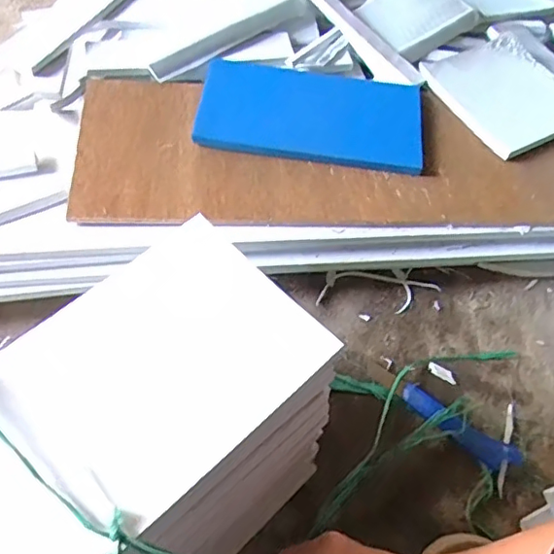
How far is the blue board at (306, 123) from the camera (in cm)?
73.3
